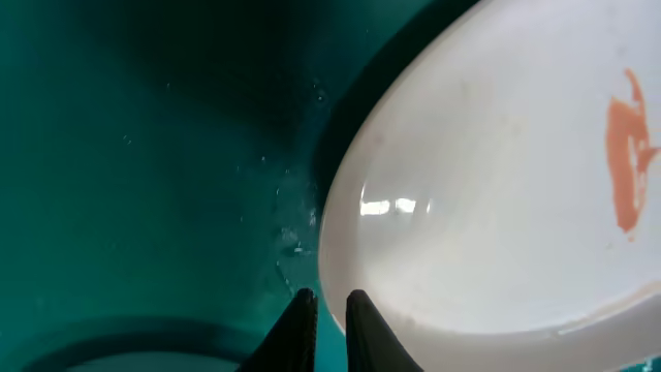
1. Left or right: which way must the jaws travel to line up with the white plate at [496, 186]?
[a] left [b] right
[b]
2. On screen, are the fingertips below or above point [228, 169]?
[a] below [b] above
[a]
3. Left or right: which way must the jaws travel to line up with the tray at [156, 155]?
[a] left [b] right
[a]
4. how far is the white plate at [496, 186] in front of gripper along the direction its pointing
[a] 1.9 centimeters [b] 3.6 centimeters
[b]
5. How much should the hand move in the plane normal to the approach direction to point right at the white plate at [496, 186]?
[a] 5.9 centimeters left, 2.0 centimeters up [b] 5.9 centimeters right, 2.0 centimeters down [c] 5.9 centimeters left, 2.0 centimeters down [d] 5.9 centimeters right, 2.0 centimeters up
[d]
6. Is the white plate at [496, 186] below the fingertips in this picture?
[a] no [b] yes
[a]
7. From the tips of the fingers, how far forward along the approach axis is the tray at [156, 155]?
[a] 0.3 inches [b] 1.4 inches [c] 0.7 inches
[b]
